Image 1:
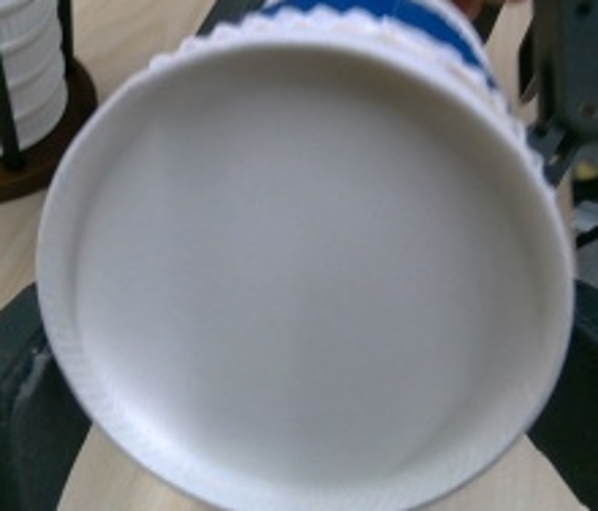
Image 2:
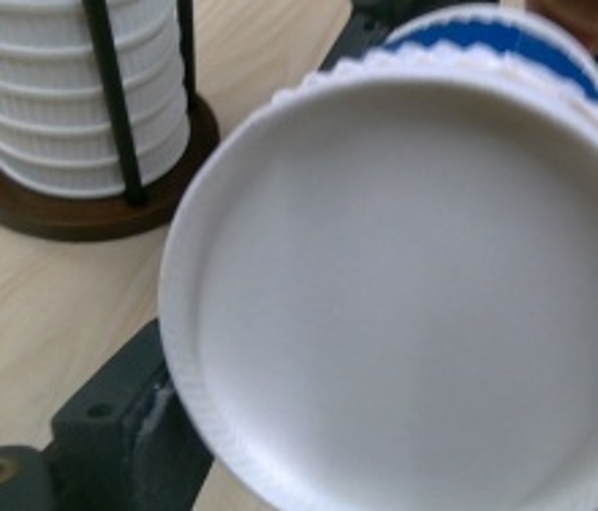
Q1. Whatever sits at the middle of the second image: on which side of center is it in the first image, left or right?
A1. left

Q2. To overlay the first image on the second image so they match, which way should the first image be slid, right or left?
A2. right

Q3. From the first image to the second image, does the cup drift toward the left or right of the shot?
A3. right

